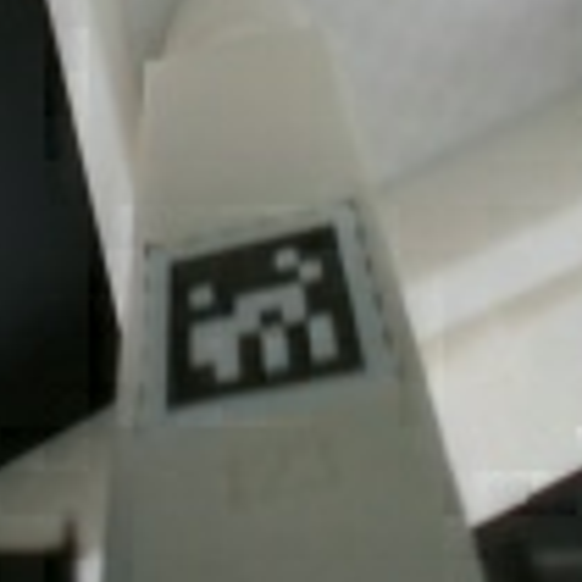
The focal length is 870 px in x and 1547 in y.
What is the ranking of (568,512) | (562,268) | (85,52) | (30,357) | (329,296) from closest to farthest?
(329,296), (85,52), (562,268), (30,357), (568,512)

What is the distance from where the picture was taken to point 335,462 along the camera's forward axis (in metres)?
0.073

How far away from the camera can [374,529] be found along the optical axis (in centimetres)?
6.9

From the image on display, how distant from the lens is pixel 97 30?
14.3 cm

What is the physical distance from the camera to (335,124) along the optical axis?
124 mm

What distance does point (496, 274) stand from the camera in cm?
16.1

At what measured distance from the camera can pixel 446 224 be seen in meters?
0.168

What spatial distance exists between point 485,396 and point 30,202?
0.091 m

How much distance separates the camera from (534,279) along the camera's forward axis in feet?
0.532

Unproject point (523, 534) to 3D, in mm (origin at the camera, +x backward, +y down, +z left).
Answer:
(-206, 31, -52)

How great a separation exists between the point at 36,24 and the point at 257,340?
0.291ft

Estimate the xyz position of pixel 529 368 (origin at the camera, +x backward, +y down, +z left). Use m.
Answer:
(-0.164, 0.008, -0.043)

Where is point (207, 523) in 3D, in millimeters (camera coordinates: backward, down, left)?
(-71, 11, 7)

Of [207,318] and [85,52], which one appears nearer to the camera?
[207,318]

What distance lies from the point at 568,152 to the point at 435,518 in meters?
0.112

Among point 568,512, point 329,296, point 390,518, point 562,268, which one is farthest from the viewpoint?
point 568,512

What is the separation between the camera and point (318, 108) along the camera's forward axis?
127 mm

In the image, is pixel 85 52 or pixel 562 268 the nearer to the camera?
pixel 85 52

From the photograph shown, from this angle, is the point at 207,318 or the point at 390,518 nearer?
the point at 390,518

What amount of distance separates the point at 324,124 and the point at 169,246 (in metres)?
0.026

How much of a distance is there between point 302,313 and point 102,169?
59mm

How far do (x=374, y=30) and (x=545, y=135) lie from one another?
0.035 m

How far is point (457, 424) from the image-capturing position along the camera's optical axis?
16.5cm
